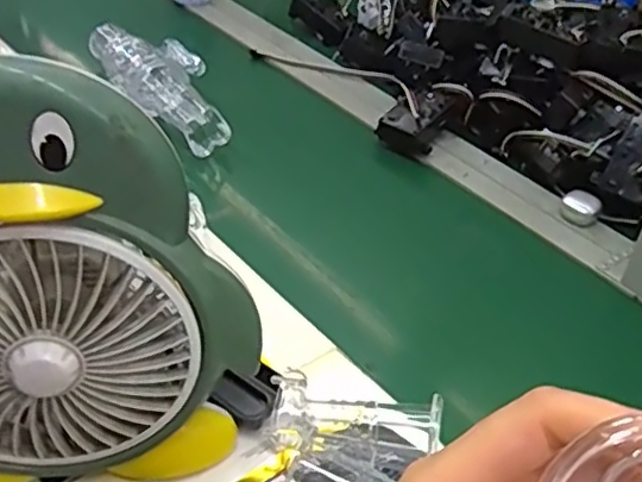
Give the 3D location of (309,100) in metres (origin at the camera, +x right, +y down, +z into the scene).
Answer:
(-0.013, -0.201, 1.062)

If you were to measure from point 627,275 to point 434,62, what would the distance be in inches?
15.58

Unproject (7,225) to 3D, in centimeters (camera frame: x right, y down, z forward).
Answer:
(-16.9, -0.8, 41.3)

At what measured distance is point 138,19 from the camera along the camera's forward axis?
1.435m

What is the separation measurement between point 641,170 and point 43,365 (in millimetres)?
678

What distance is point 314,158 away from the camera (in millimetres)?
1018

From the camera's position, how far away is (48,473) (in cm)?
51.3

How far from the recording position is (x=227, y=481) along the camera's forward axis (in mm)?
541

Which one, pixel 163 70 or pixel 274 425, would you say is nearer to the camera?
pixel 274 425

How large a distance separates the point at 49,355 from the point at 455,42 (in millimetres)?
787

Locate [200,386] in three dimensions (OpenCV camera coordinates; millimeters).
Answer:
(-82, 101, 509)

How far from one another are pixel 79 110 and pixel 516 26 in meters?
0.684

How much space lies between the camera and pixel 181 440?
0.533 meters

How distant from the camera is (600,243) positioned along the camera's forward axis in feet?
2.659

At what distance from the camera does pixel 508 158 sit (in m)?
0.958

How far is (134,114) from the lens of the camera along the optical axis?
16.45 inches

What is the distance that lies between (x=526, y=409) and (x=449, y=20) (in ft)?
3.086

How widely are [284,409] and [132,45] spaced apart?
61.4cm

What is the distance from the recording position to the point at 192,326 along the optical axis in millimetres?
481
